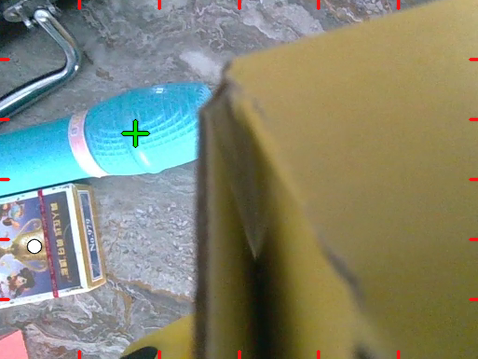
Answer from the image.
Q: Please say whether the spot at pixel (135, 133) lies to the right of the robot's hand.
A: no
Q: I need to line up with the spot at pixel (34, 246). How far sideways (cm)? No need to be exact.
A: left 13
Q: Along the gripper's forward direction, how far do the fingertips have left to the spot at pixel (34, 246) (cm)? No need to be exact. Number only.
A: 9
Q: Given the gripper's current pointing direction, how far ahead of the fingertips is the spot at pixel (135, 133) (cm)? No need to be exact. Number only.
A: 10
